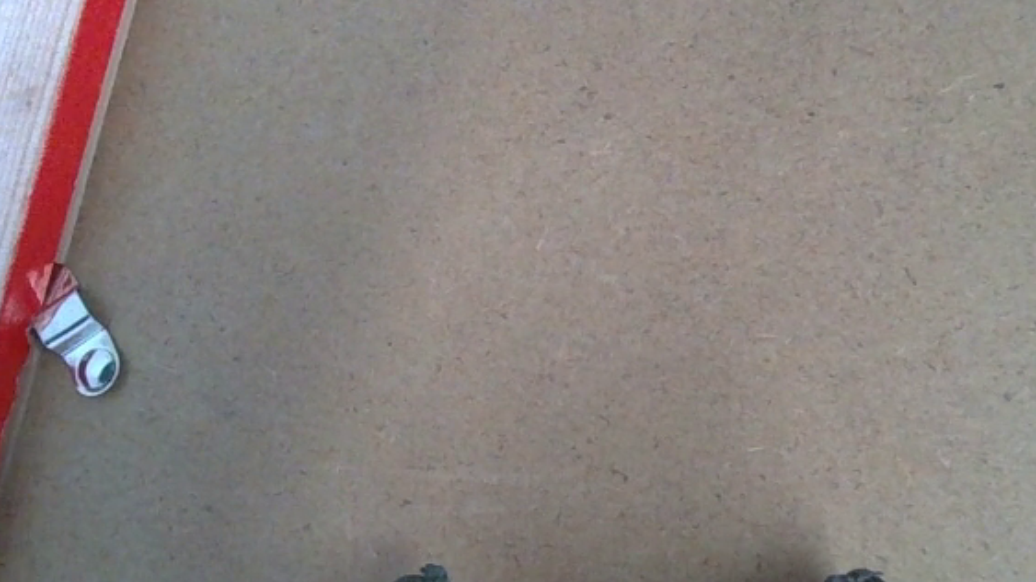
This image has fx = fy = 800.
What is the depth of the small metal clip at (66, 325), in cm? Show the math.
Real span ≈ 1.8 cm
Edge pixels: (44, 290), (106, 390)
Span in the image = √((106 − 44)² + (390 − 290)²) = 118 px
Distance from the camera = focal length × real span ÷ span in the image = 800 × 1.8 ÷ 118 = 12.2 cm
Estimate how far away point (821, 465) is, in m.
0.101
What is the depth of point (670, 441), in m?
0.104
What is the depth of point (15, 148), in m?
0.114
